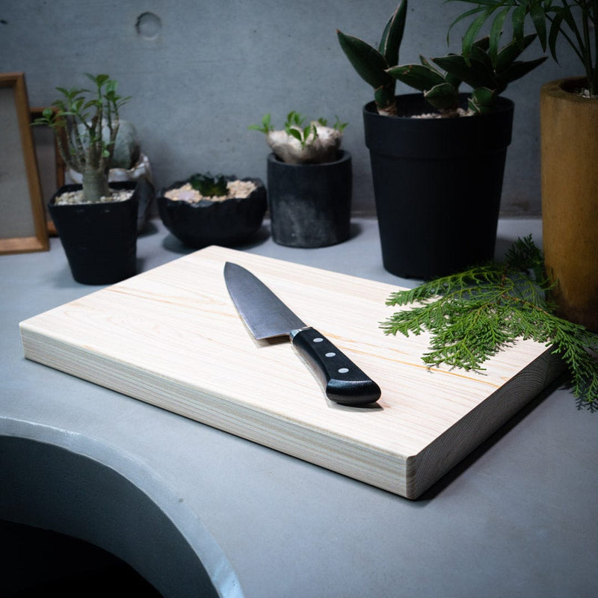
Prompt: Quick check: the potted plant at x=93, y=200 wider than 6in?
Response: No

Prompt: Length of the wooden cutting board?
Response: Somewhere around 16.7in.

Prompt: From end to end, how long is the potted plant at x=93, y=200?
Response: Roughly 8.9in at its longest.

